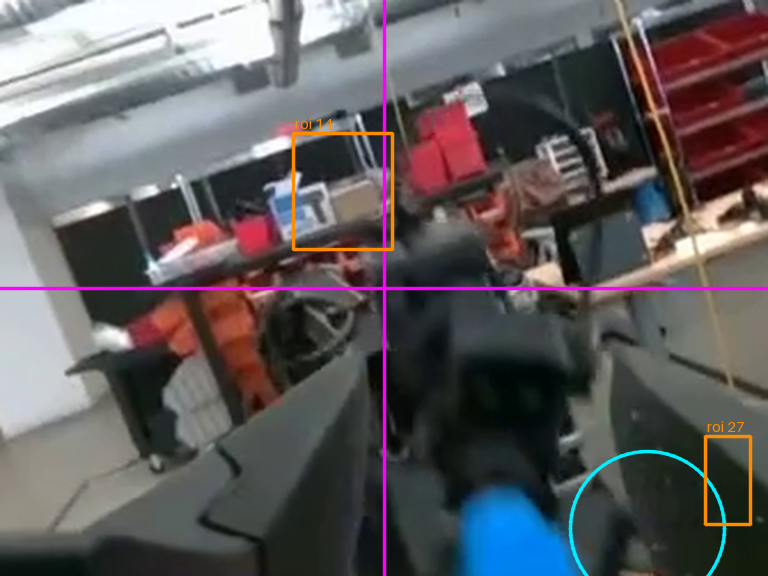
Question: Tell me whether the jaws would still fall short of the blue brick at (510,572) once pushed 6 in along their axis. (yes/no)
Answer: no

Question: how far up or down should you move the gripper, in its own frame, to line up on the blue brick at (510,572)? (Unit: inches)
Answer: 4.3 in down

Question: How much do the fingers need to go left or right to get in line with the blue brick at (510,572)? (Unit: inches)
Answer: 0.7 in right

